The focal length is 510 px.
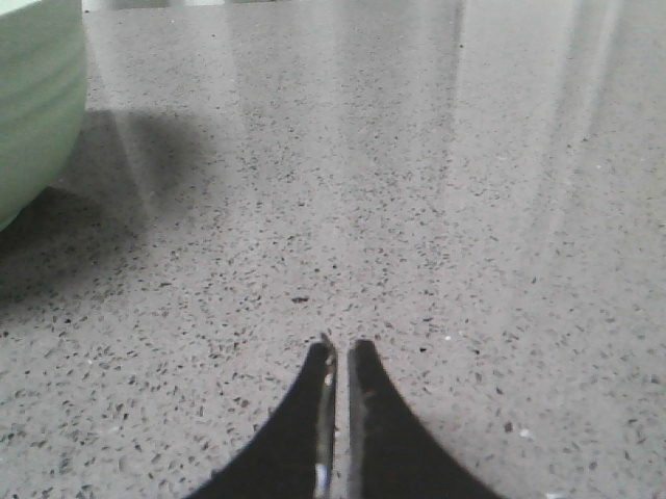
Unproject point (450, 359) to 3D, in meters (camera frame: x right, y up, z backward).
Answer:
(0.037, -0.039, -0.167)

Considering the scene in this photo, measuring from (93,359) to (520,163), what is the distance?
0.708 ft

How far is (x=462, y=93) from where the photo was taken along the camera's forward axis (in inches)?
13.59

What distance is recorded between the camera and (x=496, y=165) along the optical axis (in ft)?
0.873

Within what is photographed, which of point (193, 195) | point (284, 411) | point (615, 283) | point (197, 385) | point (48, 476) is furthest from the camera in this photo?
point (193, 195)

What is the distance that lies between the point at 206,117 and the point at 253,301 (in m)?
0.180

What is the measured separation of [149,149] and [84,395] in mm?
171

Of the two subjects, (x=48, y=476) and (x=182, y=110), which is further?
(x=182, y=110)

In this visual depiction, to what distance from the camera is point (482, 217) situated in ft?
0.753

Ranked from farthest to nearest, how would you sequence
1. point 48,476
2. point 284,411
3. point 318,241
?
point 318,241 → point 48,476 → point 284,411

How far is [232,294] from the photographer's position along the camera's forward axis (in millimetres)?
195

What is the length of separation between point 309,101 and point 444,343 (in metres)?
0.223

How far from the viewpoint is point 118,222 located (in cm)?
23.7

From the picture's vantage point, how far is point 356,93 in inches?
13.96

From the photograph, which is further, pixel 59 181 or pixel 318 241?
pixel 59 181

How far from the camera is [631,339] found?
0.561 ft

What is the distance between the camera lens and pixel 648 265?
0.200 metres

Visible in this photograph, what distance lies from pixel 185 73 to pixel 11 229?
0.686 ft

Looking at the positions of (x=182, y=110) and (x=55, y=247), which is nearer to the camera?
(x=55, y=247)

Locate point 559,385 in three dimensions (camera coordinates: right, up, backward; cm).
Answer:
(6.8, -4.5, -15.7)

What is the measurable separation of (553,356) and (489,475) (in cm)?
4.9

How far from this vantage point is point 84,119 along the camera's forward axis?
335 mm

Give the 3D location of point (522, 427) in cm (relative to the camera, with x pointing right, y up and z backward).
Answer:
(5.3, -5.4, -14.7)
